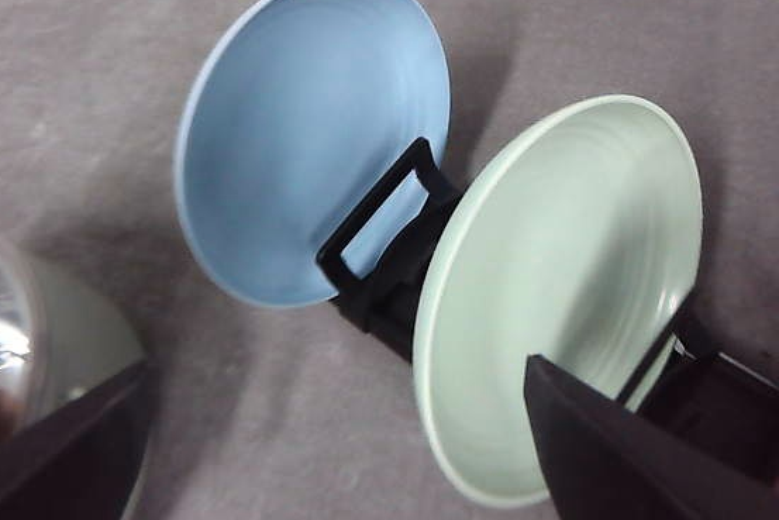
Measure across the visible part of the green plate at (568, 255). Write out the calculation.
Real span ≈ 19.0 cm
Edges: (432, 447), (667, 114)
Span in the image = sqrt((667 - 432)^2 + (447 - 114)^2) = 408 px
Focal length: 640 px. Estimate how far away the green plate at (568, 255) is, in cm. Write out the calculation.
Distance = focal length * real span / span in the image = 640 * 19.0 / 408 = 29.8 cm
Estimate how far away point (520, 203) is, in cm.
29.4
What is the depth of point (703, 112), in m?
0.45
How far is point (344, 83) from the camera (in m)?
0.39
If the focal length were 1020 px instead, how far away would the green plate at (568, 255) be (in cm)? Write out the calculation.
Distance = focal length * real span / span in the image = 1020 * 19.0 / 408 = 47.5 cm
